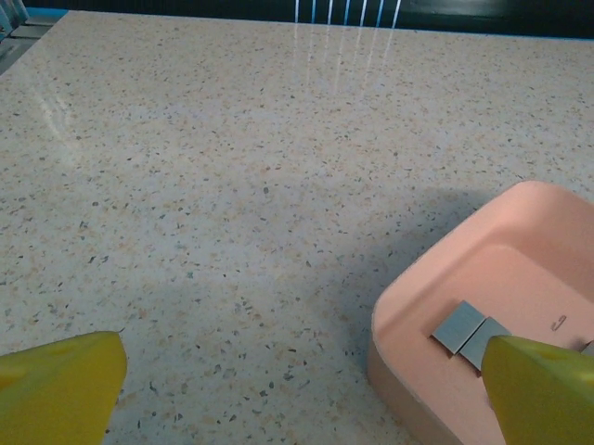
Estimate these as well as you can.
depth order the spot at (x=246, y=211) vs the spot at (x=408, y=273) - farther: The spot at (x=246, y=211)
real distance the spot at (x=246, y=211) to the spot at (x=408, y=273): 10.4 centimeters
the spot at (x=175, y=79) ↔ the spot at (x=416, y=398) distance: 29.0 centimeters
camera range to the spot at (x=96, y=211): 20.4 centimeters
camera range to the spot at (x=174, y=133): 25.3 centimeters
